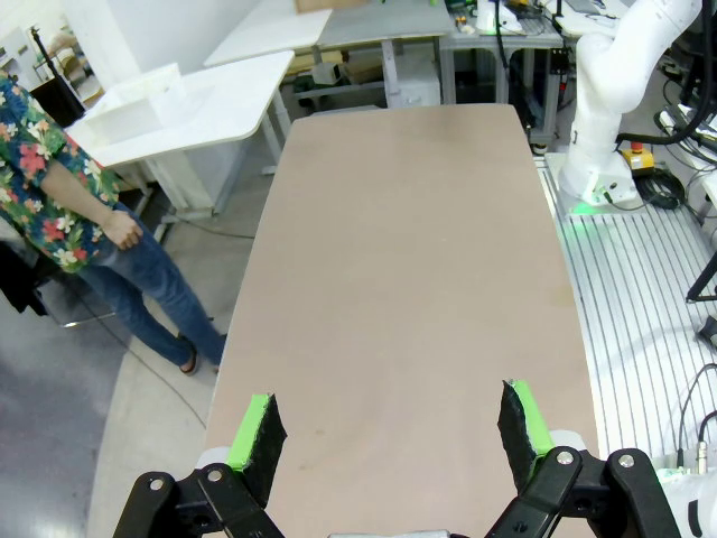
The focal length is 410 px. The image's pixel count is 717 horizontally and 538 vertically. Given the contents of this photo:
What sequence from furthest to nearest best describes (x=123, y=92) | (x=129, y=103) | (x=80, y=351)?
(x=80, y=351) → (x=123, y=92) → (x=129, y=103)

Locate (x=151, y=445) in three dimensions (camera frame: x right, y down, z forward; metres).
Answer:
(-0.919, 0.740, 1.519)

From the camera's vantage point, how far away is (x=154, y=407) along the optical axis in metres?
1.63

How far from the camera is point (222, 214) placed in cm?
232.2

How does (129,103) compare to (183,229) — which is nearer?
(129,103)

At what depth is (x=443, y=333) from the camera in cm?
63.3

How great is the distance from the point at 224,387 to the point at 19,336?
8.344 ft

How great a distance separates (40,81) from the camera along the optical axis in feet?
5.65

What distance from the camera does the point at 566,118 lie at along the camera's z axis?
2378 millimetres

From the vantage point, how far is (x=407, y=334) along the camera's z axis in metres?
0.64

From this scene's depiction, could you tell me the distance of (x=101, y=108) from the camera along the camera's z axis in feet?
4.17

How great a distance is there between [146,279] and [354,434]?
972 mm

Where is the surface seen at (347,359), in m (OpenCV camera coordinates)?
(-0.021, 0.130, 0.634)

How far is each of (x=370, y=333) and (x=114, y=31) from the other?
5.744ft

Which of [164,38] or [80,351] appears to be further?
[80,351]

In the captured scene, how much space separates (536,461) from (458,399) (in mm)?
498

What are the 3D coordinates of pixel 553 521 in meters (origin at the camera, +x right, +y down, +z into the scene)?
(0.043, 0.055, 0.072)

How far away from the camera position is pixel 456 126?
3.115 feet

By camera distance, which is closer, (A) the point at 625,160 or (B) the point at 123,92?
(A) the point at 625,160

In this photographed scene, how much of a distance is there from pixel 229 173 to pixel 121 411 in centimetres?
159.1

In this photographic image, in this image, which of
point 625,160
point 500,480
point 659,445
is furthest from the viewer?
point 625,160

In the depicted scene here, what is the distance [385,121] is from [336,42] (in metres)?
0.93

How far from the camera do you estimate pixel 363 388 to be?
60.3 centimetres
